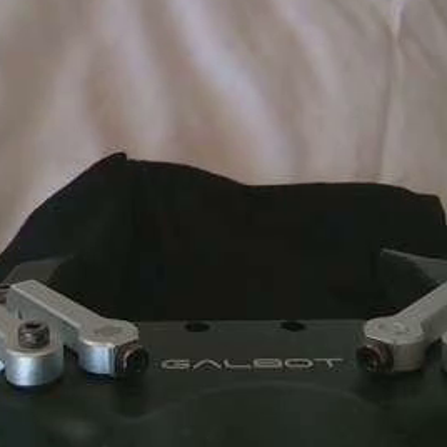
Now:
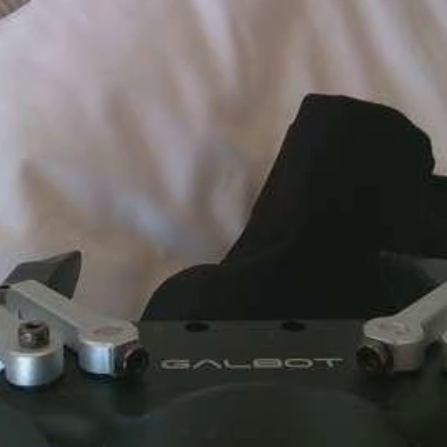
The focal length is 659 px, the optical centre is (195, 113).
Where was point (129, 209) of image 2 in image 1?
out of view
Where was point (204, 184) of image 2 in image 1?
out of view
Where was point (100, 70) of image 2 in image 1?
out of view
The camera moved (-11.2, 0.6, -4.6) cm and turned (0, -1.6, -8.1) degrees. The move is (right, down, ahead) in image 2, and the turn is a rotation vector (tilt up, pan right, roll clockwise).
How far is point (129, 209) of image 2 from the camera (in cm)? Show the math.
Match in image 1: out of view, so can't triangulate
Depth ≈ 24.7 cm
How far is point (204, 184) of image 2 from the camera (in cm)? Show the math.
Match in image 1: out of view, so can't triangulate
Depth ≈ 27.5 cm
